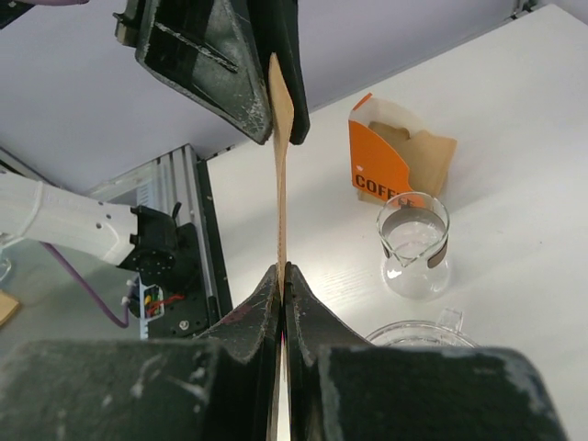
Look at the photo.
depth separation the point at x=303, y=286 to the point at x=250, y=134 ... 2 inches
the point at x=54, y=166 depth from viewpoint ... 29 inches
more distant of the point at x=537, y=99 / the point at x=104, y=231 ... the point at x=537, y=99
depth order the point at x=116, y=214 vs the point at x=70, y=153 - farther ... the point at x=70, y=153
